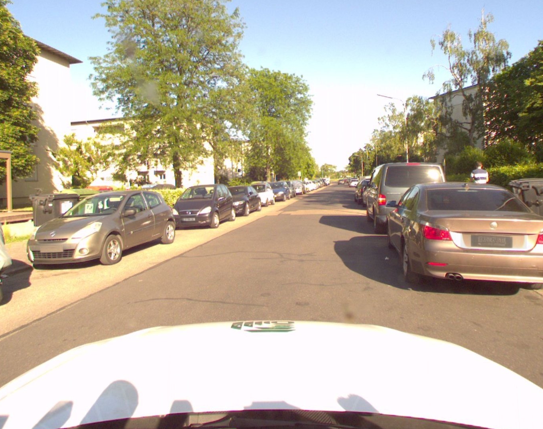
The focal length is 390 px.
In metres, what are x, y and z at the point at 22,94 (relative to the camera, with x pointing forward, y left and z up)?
(23.13, 15.79, 7.45)

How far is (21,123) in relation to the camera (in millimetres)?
21790

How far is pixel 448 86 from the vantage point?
31.9m

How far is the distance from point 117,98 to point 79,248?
76.9 feet

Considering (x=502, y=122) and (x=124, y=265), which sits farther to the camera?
(x=502, y=122)

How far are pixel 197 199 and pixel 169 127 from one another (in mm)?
13406

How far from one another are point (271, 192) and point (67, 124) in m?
20.7

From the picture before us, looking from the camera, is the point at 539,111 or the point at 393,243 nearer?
the point at 393,243

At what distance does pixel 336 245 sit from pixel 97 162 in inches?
1031

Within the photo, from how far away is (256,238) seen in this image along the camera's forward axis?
1044 cm

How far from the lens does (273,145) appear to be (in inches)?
2596

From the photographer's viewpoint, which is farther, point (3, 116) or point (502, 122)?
point (502, 122)

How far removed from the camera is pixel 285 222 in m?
14.0

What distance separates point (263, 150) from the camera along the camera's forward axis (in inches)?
2907

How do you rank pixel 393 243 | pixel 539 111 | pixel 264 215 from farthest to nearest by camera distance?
1. pixel 539 111
2. pixel 264 215
3. pixel 393 243

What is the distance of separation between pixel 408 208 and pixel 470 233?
1.44 metres

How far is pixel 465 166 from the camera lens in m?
22.2

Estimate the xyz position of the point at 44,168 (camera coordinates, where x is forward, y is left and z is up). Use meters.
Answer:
(30.87, 18.73, 3.77)

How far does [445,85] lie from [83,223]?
3255cm

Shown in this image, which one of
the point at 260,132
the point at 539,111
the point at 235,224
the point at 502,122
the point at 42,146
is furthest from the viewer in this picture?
the point at 260,132

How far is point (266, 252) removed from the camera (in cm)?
828

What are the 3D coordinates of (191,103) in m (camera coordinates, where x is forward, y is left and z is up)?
(27.88, 6.04, 8.17)

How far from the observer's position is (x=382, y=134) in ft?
224
